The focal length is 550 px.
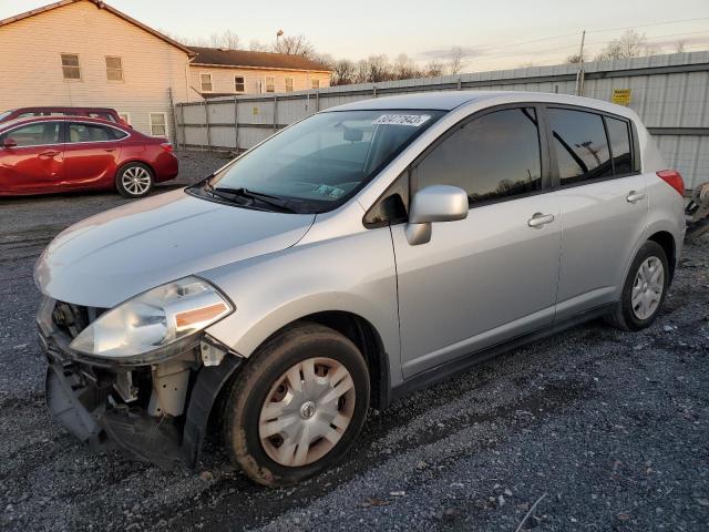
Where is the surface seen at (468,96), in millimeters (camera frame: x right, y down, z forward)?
(672, -1000, 3244)

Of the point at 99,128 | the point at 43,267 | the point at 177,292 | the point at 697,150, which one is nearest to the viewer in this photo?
the point at 177,292

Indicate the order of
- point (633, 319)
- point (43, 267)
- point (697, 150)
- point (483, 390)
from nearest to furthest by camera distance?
point (43, 267), point (483, 390), point (633, 319), point (697, 150)

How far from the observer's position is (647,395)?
132 inches

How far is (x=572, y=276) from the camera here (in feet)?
11.7

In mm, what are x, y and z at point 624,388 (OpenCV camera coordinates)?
(1689, 766, 3430)

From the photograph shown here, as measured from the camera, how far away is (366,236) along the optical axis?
260 centimetres

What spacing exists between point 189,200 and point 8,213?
8.36 meters

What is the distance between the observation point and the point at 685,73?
7.82m

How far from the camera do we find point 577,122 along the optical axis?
12.1 feet

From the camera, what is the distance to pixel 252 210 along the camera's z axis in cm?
283

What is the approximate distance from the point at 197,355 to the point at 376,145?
5.00 ft

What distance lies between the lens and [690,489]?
248 centimetres

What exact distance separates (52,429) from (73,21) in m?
28.7

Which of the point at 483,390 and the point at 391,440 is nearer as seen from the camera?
the point at 391,440

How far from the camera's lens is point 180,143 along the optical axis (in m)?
26.8

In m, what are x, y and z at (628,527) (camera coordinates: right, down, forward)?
(1.13, 1.07, 2.26)

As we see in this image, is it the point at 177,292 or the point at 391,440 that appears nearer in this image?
the point at 177,292

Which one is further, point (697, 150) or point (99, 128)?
point (99, 128)

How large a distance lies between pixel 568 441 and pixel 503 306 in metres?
0.80

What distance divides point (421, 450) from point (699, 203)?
6062 millimetres

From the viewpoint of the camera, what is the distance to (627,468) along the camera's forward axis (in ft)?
8.65

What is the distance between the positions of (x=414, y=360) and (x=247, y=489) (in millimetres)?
1030
